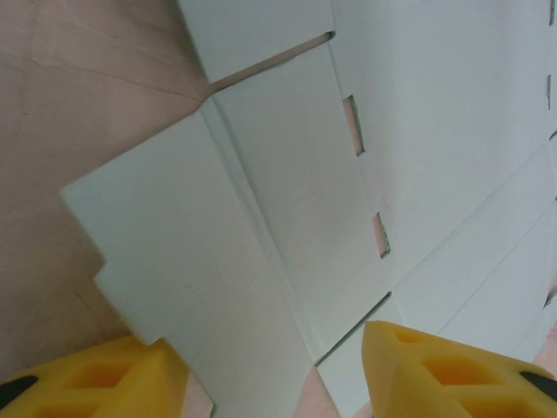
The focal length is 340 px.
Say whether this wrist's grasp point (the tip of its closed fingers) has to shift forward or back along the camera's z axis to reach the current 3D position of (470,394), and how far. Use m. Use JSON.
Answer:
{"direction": "back", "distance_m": 0.034}

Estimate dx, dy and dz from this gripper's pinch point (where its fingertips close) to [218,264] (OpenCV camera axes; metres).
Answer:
(-0.016, -0.020, 0.001)

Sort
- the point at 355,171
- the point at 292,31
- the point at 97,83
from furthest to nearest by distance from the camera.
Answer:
the point at 355,171 → the point at 292,31 → the point at 97,83

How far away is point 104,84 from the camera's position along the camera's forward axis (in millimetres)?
70

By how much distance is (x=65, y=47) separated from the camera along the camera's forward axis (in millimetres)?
65

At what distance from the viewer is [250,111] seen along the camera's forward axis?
9.0 centimetres

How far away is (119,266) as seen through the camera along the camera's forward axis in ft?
0.26

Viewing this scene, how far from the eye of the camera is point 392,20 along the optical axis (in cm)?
11.1

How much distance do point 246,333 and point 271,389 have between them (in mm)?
27

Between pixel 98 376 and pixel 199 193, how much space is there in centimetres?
4.6

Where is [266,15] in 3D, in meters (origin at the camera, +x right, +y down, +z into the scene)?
(-0.002, -0.050, 0.086)

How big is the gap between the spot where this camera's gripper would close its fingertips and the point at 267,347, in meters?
0.02

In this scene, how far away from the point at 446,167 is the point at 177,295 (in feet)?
0.41

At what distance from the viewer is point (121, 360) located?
0.07 metres

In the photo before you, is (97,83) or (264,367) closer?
(97,83)

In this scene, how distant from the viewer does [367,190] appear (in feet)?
0.40

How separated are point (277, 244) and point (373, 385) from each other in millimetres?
46

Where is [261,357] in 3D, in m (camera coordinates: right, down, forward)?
(-0.004, 0.048, 0.110)

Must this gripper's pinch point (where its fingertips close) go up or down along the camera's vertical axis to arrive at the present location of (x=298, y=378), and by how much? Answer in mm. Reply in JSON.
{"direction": "down", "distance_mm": 26}

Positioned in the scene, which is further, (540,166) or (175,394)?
(540,166)

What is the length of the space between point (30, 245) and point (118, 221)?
17mm

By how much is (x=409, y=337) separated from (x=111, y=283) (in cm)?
7.0

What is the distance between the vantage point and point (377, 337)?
0.266ft

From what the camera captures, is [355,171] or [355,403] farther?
[355,403]

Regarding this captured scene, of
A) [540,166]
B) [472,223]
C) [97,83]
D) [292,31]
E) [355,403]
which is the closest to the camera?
[97,83]

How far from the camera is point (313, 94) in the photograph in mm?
100

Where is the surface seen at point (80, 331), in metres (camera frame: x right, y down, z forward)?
(-0.044, 0.028, 0.078)
